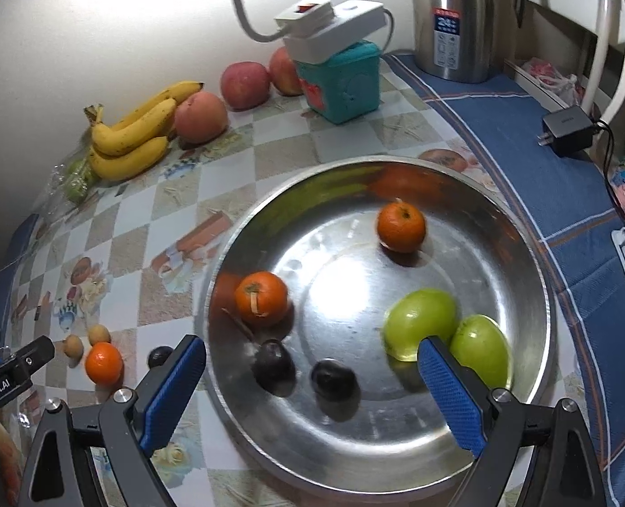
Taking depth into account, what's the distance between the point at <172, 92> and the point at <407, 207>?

around 360 millimeters

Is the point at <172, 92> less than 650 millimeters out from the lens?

yes

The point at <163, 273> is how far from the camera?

around 234 millimeters

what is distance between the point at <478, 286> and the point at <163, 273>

around 268 millimeters

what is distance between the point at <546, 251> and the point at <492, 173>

around 91 millimeters

